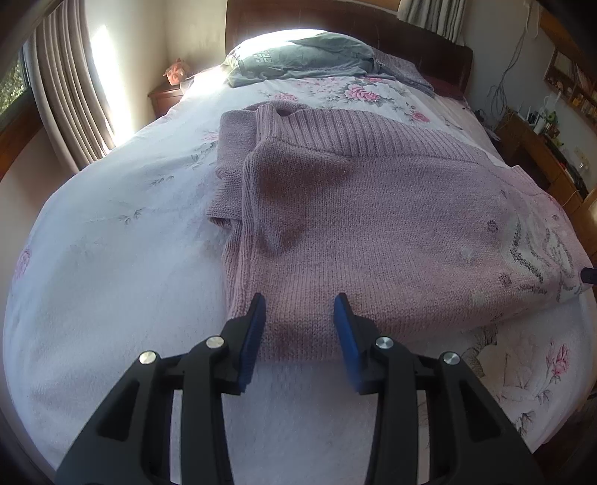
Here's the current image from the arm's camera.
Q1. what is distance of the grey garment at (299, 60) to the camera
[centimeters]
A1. 79.1 centimeters

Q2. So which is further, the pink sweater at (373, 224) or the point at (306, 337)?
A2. The pink sweater at (373, 224)

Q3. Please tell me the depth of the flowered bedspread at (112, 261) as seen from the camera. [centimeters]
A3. 18.3 centimeters

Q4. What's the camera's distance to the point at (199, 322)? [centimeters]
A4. 14.3 centimeters

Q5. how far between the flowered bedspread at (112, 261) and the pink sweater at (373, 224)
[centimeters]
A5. 25.9 centimeters

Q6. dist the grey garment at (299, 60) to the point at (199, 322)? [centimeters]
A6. 110.5 centimeters

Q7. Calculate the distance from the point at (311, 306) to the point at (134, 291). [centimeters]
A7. 15.9 centimeters

